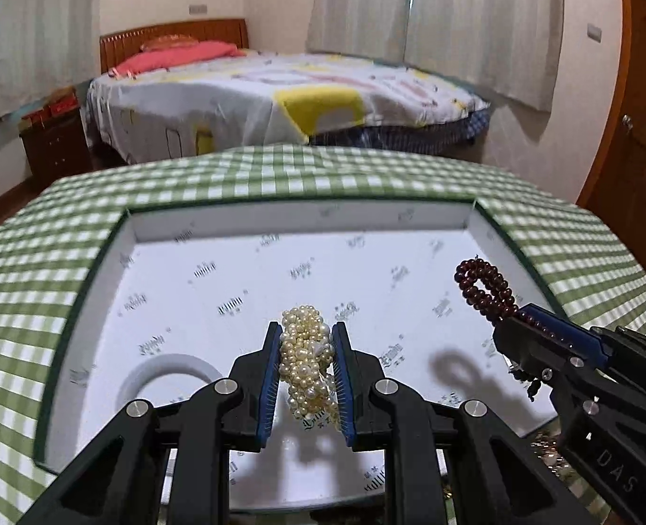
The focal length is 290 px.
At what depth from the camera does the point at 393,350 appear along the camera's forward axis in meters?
0.17

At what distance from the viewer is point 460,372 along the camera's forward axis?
16.1 centimetres

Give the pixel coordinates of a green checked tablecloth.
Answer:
(14, 295)

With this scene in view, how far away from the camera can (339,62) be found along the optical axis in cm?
120.9

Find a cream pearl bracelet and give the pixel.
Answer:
(307, 357)

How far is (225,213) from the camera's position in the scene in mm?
227

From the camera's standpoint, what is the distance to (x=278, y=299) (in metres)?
0.20

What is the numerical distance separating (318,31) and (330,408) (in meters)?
2.24

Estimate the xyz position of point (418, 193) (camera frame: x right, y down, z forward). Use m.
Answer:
(0.108, -0.078, 0.311)

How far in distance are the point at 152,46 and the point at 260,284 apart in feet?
7.31

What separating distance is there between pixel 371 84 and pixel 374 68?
2.134ft

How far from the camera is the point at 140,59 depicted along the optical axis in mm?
1279

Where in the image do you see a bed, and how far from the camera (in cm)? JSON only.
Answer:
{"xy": [259, 96], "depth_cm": 42.3}

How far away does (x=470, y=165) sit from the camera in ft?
1.63

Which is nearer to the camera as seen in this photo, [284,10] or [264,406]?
[264,406]

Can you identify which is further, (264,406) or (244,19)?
(244,19)

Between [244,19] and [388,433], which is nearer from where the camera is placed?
[388,433]

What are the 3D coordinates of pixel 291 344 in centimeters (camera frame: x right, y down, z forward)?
(-1.3, 3.3, 11.4)

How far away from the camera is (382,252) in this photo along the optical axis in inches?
9.41

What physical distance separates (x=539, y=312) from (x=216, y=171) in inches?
13.42

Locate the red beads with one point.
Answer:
(485,285)

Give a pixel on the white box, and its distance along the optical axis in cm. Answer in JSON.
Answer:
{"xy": [117, 257], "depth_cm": 18.8}
